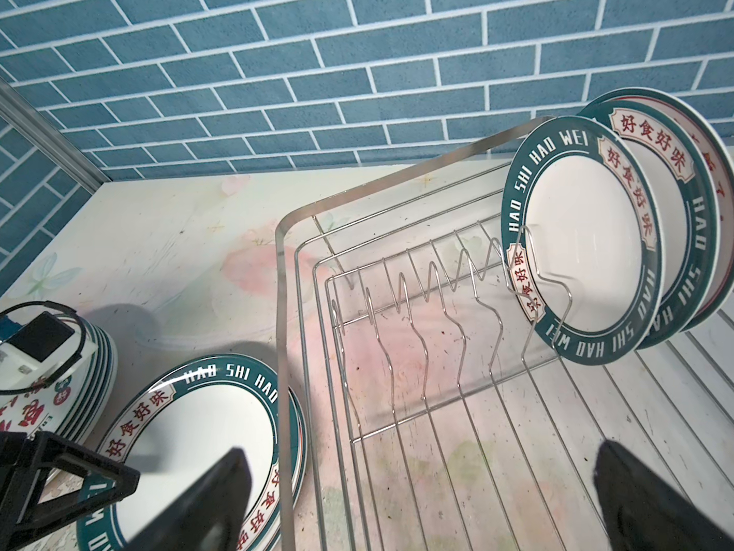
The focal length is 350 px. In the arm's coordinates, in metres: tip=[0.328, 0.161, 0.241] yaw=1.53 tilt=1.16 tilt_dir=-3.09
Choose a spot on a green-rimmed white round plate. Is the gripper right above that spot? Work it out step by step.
Green-rimmed white round plate: pixel (581, 225)
Going straight down, the gripper lands at: (474, 530)
Gap right in the image ~ 0.111 m
Gap up in the image ~ 0.176 m
Image right, in the arm's axes = (cos(yaw), sin(yaw)) = (cos(1.53), sin(1.53)) = (0.041, 0.999)
Image up, in the arm's axes = (-sin(yaw), cos(yaw)) = (-0.999, 0.041)
Move = gap right * image right + gap up * image up = 0.111 * (0.041, 0.999) + 0.176 * (-0.999, 0.041) = (-0.171, 0.118) m
Goal = tip + move = (0.328, 0.161) + (-0.171, 0.118) = (0.157, 0.279) m
Length of the move = sqrt((-0.171)**2 + 0.118**2) = 0.208 m
Lined up (within 0.02 m)? 0.208 >= 0.02, so no
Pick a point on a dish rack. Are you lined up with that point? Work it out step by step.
Dish rack: pixel (459, 425)
Going straight down, the gripper lands at: (474, 530)
Gap right in the image ~ -0.005 m
Gap up in the image ~ 0.072 m
Image right, in the arm's axes = (cos(yaw), sin(yaw)) = (cos(1.53), sin(1.53)) = (0.041, 0.999)
Image up, in the arm's axes = (-sin(yaw), cos(yaw)) = (-0.999, 0.041)
Move = gap right * image right + gap up * image up = -0.005 * (0.041, 0.999) + 0.072 * (-0.999, 0.041) = (-0.072, -0.002) m
Goal = tip + move = (0.328, 0.161) + (-0.072, -0.002) = (0.256, 0.159) m
Length of the move = sqrt((-0.072)**2 + (-0.002)**2) = 0.072 m
Lined up (within 0.02 m)? 0.072 >= 0.02, so no
